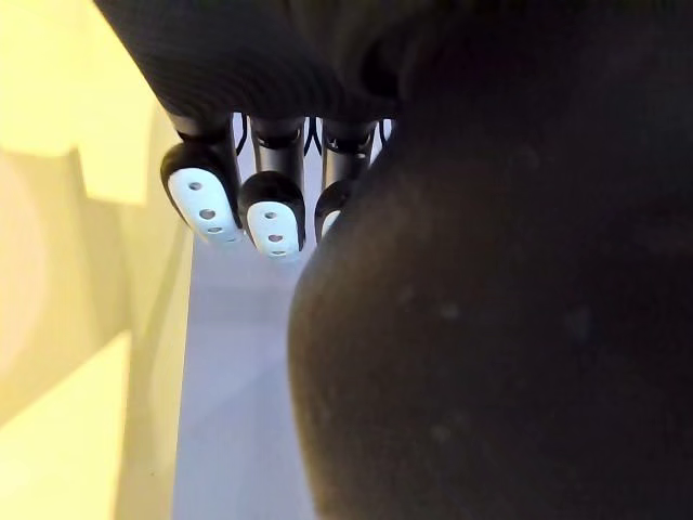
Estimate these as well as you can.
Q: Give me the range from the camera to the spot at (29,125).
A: 0.153 m.
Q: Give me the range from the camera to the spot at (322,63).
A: 0.066 m.
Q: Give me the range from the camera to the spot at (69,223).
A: 0.172 m.
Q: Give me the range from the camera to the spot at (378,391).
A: 0.054 m.
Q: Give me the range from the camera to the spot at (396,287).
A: 0.054 m.
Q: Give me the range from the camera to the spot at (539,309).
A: 0.045 m.
